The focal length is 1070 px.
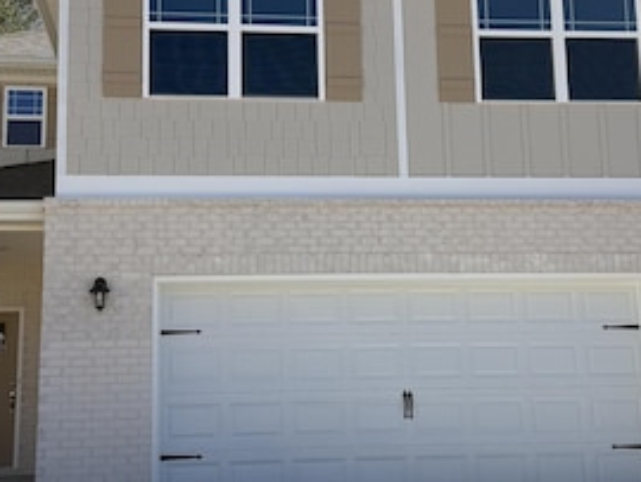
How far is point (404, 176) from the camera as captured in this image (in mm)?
10678

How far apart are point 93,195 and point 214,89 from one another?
157 centimetres

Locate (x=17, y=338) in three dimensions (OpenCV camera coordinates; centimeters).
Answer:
(-422, 134, 1503)

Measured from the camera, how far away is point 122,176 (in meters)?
10.3

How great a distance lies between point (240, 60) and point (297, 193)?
1443 mm

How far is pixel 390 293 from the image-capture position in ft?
35.3

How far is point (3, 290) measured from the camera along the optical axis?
1496cm

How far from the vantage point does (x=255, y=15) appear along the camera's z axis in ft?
35.1

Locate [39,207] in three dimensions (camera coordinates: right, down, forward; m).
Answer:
(-2.74, -0.33, 10.44)

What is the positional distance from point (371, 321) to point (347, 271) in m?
0.58

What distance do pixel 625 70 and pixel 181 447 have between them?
233 inches

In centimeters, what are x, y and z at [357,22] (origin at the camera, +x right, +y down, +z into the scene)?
(37, -223, 1081)

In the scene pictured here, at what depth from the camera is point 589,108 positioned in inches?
435

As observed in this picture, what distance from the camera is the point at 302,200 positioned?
10.5 m

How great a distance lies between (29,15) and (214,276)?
71.9 ft

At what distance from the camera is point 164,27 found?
1051cm

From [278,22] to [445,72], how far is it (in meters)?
1.76

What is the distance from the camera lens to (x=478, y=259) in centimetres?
1065
